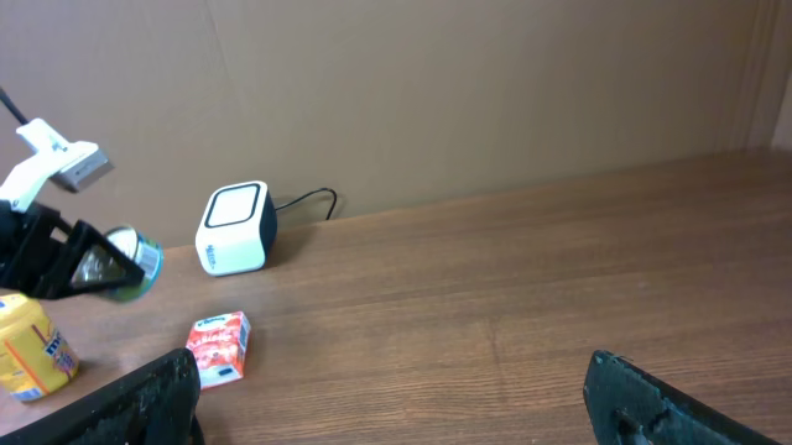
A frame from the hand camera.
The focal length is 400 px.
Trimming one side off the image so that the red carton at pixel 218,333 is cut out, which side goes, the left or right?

Left

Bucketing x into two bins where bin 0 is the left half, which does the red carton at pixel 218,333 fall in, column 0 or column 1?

Column 0

